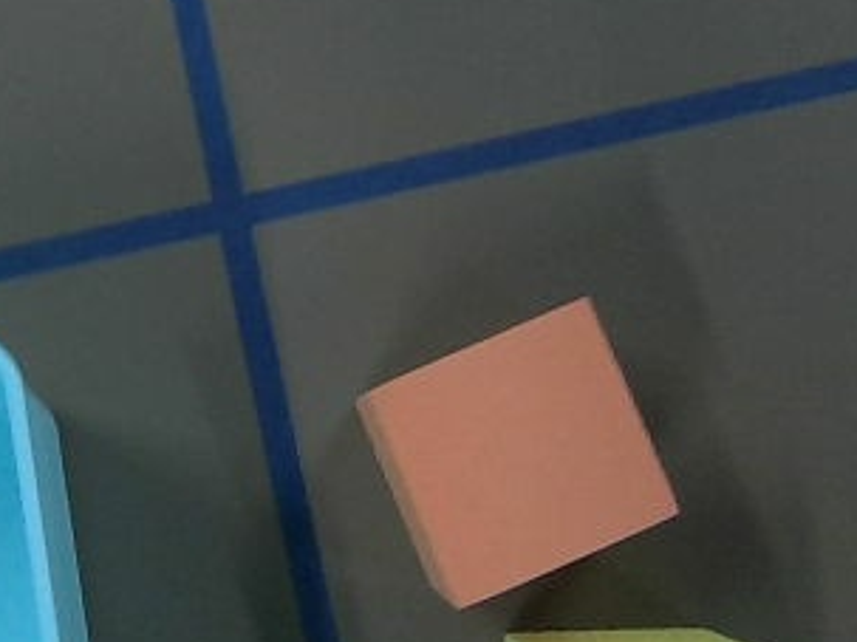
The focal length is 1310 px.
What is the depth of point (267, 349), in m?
0.405
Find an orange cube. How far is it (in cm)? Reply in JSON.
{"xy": [513, 448], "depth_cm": 34.3}
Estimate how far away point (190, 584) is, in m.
0.399
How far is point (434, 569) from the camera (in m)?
0.361
